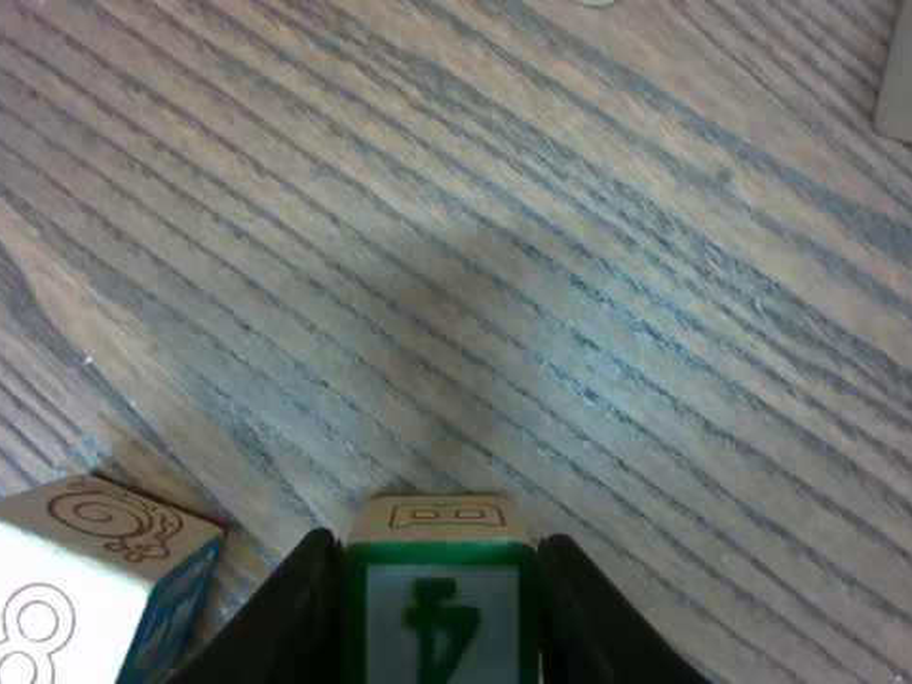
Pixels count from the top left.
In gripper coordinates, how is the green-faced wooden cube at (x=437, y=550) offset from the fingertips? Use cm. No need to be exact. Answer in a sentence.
0 centimeters left, 1 centimeter up and 1 centimeter back to get there.
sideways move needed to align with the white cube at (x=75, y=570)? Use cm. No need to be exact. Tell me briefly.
6 centimeters left or so.
